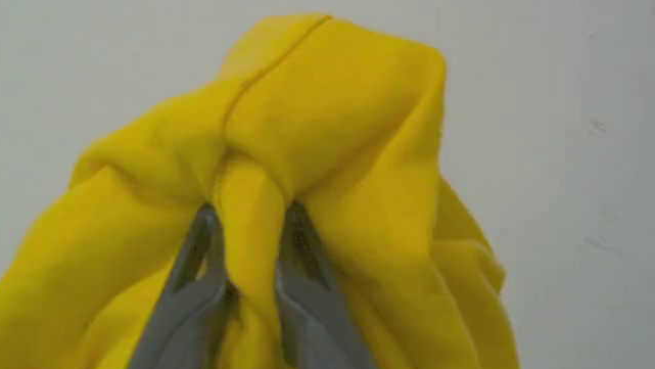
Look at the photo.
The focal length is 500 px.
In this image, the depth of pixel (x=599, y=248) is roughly four hundred fourteen millimetres.
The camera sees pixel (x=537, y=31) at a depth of three hundred eighty-two millimetres.
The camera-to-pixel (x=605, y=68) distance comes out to three hundred ninety-three millimetres.
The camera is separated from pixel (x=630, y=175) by four hundred six millimetres.
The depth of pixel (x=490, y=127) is four hundred millimetres.
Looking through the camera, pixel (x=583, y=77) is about three hundred ninety-four millimetres away.
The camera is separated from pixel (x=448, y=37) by three hundred eighty-four millimetres.
